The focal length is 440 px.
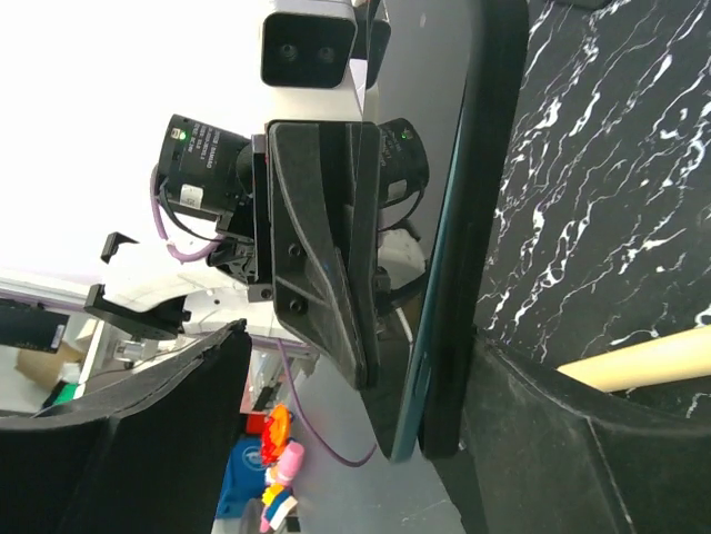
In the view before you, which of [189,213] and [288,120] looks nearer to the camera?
[288,120]

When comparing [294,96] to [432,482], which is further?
[432,482]

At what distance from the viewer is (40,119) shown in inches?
25.34

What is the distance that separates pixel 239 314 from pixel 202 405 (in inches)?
18.28

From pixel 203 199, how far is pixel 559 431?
0.257 meters

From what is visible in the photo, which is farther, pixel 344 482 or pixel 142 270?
pixel 344 482

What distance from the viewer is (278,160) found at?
0.650 ft

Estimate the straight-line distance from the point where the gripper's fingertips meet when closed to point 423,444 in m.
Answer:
0.046

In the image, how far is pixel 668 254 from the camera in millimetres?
380

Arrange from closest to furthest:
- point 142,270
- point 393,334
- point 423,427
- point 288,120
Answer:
point 423,427, point 393,334, point 288,120, point 142,270

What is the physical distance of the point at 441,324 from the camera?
4.81 inches

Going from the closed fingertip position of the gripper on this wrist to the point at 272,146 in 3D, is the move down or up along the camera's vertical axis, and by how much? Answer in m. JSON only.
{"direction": "up", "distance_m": 0.077}

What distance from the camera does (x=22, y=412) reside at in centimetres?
253.2

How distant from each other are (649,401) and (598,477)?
1.239ft

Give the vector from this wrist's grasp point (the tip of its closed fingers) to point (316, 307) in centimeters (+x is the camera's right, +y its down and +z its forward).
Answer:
(-1.8, -0.2, 6.3)

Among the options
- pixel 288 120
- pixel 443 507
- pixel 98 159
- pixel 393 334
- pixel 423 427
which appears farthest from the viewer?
pixel 98 159

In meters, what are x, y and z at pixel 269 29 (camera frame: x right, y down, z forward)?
(-0.037, -0.104, 0.186)

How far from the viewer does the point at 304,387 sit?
0.977 m

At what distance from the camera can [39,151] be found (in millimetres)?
663

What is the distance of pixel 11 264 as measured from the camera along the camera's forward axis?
73.4 cm

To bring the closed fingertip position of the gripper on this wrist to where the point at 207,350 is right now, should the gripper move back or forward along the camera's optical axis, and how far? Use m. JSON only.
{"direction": "back", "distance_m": 0.039}

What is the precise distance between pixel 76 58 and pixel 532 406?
767 mm

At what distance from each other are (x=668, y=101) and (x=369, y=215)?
39.5cm

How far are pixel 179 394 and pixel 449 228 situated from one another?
0.073 metres

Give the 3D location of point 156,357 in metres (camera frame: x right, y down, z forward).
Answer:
(-0.468, 0.201, 1.014)

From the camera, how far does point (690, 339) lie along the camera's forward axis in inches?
12.55

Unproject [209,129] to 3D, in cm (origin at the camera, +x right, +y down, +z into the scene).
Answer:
(-9.5, -9.2, 28.2)
